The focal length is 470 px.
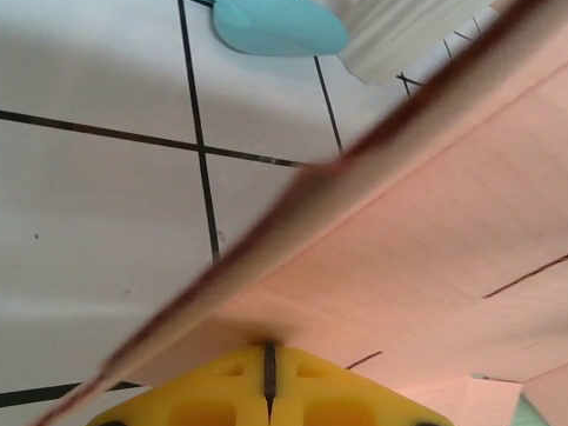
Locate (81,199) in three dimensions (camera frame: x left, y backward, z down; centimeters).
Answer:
(7.7, -17.4, -0.5)

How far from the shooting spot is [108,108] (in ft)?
0.65

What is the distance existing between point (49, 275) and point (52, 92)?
0.08 metres

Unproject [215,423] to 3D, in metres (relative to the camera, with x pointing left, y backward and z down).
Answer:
(0.011, -0.072, 0.032)

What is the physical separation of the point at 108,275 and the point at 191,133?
0.267 ft

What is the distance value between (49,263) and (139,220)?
0.126ft

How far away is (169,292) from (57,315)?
0.04m

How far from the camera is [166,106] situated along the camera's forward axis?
0.22 metres

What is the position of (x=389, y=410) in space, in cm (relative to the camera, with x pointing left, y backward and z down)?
(-1.5, -6.8, 2.8)

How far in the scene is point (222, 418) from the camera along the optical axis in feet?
0.23

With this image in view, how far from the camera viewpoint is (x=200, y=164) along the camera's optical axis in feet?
0.71

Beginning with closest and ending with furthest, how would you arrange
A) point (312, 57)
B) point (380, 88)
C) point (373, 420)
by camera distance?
point (373, 420) → point (312, 57) → point (380, 88)

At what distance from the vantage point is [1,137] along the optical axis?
164 millimetres

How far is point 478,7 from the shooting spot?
0.924 feet

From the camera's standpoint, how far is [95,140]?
18.7 centimetres

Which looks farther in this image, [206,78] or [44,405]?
[206,78]

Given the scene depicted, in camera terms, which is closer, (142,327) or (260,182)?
(142,327)

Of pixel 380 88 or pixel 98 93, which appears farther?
pixel 380 88

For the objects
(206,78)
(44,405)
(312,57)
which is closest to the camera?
(44,405)

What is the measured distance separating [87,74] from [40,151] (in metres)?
0.04

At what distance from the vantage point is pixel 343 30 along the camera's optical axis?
11.68 inches

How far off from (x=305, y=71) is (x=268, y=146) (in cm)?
7.7

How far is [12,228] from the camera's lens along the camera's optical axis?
155 millimetres
